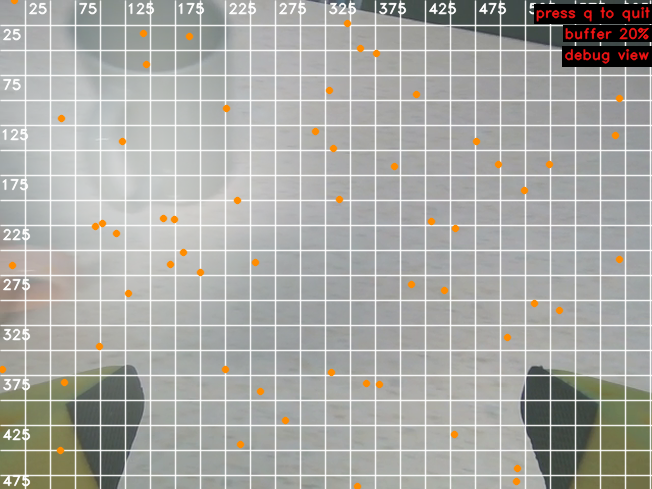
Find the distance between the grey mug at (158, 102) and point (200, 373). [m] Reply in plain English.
The actual distance between the grey mug at (158, 102) and point (200, 373) is close to 0.151 meters.
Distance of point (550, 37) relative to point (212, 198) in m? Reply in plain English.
Between point (212, 198) and point (550, 37), the distance is 0.452 meters.
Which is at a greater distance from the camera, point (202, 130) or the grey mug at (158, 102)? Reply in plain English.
Depth comparison of point (202, 130) and the grey mug at (158, 102): the farther is point (202, 130).
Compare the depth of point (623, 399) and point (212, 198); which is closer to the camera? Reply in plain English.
Checking point (623, 399) against point (212, 198), the one with less depth is point (623, 399).
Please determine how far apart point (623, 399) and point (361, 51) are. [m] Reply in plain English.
Between point (623, 399) and point (361, 51), the distance is 0.407 meters.
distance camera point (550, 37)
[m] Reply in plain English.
Point (550, 37) appears at a camera distance of 0.472 meters.
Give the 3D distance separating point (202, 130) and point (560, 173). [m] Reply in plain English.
In the real scene, point (202, 130) and point (560, 173) are separated by 0.322 meters, point to point.
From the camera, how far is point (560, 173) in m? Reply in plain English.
Point (560, 173) appears at a camera distance of 0.367 meters.
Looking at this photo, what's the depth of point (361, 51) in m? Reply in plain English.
The distance between the lens and point (361, 51) is 0.409 meters.
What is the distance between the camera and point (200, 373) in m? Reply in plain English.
As far as I can tell, point (200, 373) is 0.231 meters from the camera.
